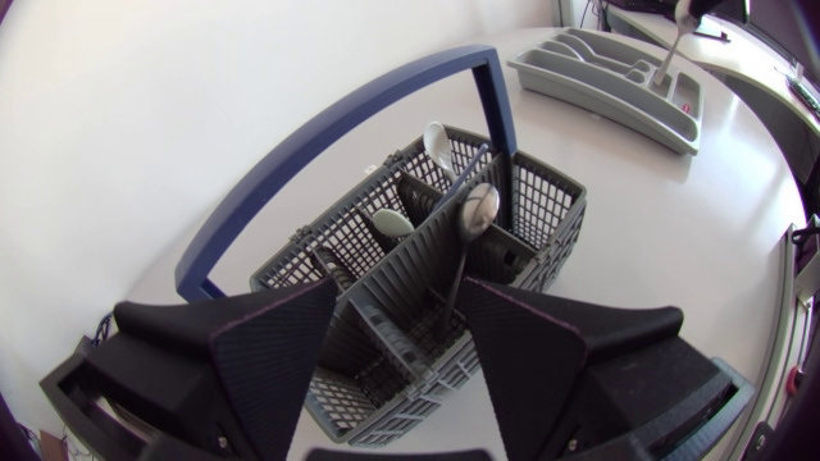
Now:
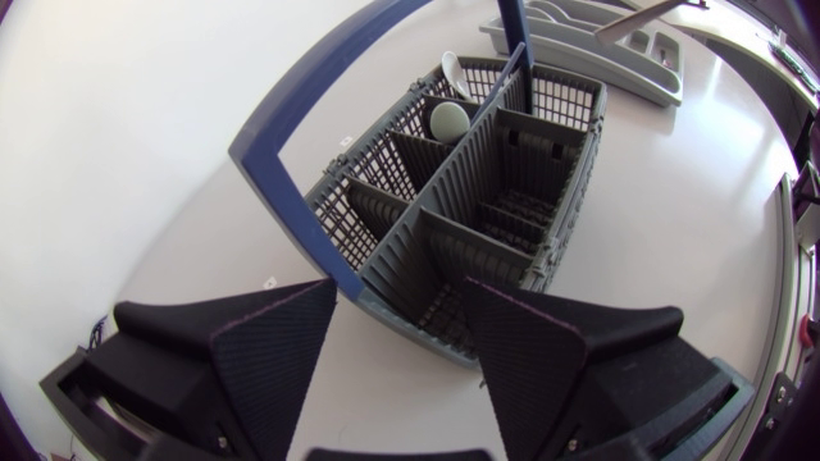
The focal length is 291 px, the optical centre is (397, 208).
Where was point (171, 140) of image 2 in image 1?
[194, 147]
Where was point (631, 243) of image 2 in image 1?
[632, 293]
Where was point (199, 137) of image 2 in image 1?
[222, 147]
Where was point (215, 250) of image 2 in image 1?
[234, 262]
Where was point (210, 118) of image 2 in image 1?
[235, 129]
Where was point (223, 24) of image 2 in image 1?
[253, 37]
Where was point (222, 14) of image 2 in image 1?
[252, 26]
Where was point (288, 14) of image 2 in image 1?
[318, 32]
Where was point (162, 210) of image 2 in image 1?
[180, 214]
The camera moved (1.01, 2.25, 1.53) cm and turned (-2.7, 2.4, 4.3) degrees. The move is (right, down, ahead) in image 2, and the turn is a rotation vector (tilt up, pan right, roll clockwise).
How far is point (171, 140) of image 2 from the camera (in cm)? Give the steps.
Same point in image 1: (194, 147)
Lens distortion: too large to triangulate
Depth by eye: about 45.2 cm
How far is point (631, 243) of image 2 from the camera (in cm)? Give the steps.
Same point in image 1: (632, 293)
Lens distortion: too large to triangulate
Depth by eye: about 20.1 cm
